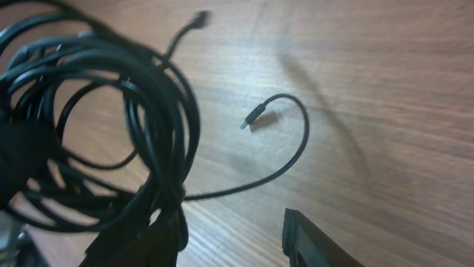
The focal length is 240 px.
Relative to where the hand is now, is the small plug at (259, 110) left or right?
Right, no doubt.

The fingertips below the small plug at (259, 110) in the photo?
Yes.

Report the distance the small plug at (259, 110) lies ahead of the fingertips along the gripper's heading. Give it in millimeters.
The small plug at (259, 110): 159 millimeters.

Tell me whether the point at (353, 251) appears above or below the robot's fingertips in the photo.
The point at (353, 251) appears below the robot's fingertips in the photo.

